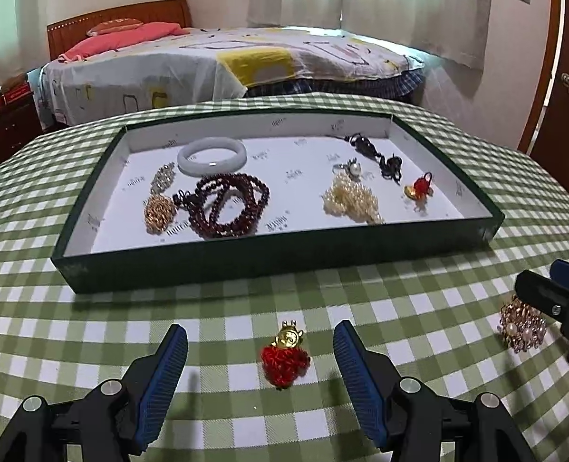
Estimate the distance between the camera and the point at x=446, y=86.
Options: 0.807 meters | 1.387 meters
1.387 meters
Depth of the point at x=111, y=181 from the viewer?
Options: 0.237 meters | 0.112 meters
0.237 meters
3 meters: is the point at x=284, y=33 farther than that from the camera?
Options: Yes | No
No
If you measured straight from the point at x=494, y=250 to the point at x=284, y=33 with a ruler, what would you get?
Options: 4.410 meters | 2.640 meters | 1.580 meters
1.580 meters
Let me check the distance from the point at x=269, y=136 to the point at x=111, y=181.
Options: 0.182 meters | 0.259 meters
0.182 meters
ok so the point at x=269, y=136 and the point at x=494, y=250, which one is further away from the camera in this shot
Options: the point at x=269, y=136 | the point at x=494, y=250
the point at x=269, y=136
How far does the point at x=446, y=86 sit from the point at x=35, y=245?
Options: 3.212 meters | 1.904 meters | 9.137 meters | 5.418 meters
1.904 meters
